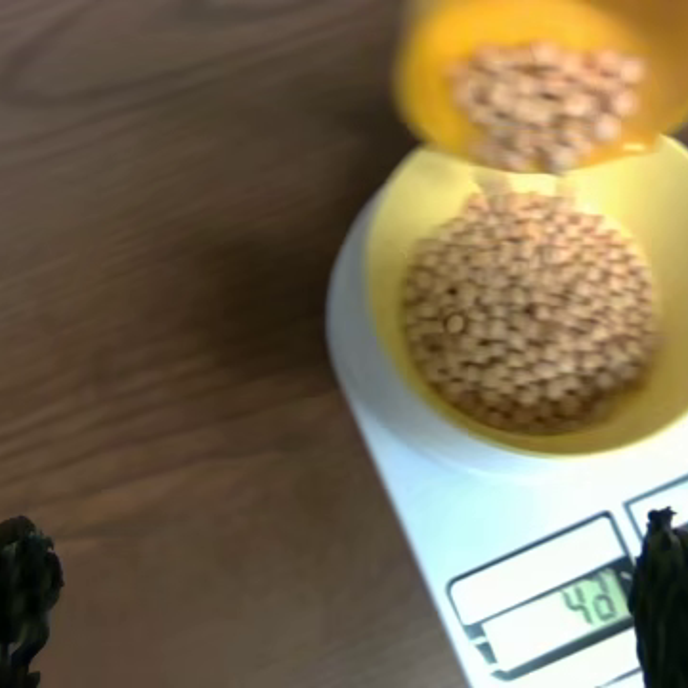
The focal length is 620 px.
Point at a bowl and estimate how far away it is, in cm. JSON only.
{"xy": [658, 192], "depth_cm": 21.4}
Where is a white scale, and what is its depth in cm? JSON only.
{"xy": [522, 524], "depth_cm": 23.3}
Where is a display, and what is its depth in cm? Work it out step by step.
Position in the image: (578, 610)
Opposite edges: (491, 647), (622, 590)
Span in pixels = √((622 − 491)² + (647 − 590)²) = 143 px
Physical span ≈ 5.3 cm
Distance = focal length × physical span / span in pixels = 620 × 5.3 / 143 = 23.0 cm
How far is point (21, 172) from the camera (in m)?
0.326
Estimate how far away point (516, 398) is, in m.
0.219
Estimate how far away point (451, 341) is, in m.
0.225
